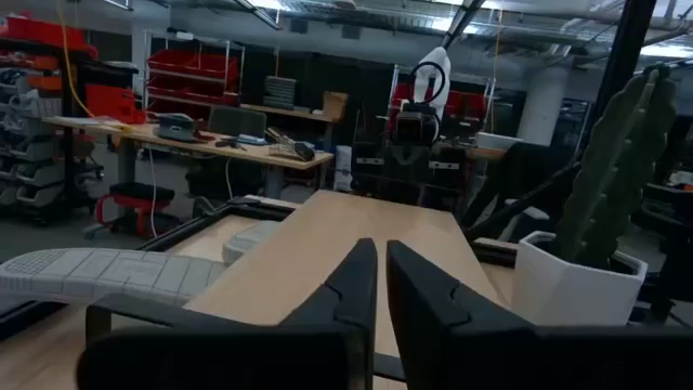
### Which is nearer to us in this shot, the surface at (222, 278) or the surface at (258, 75)?
[a] the surface at (258, 75)
[b] the surface at (222, 278)
[b]

### What is the depth value of the surface at (433, 241)?
[a] 68.7 inches
[b] 14.7 inches
[c] 31.8 inches
[d] 148.2 inches
[b]

### What's the z-distance of the surface at (191, 46) from the camera?
[a] 22.3 inches
[b] 207.9 inches
[c] 46.9 inches
[d] 98.8 inches
[b]

### Say the depth of the surface at (543, 248).
[a] 19.0 inches
[b] 10.5 inches
[c] 34.6 inches
[a]

